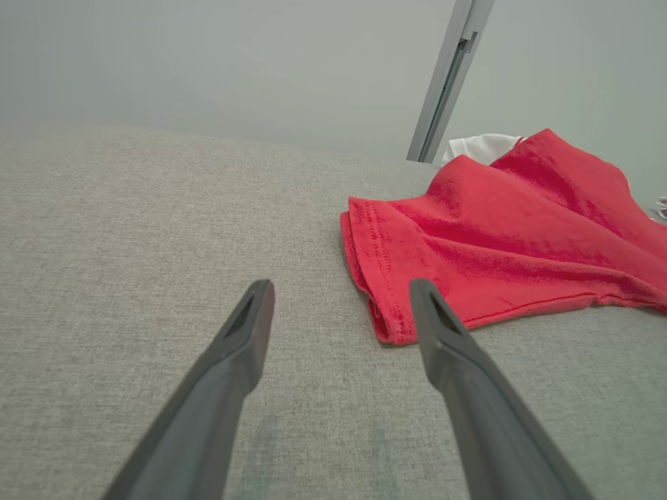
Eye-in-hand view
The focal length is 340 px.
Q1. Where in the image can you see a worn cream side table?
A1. I can't find the worn cream side table in this picture.

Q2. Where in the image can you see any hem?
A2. x=391, y=333

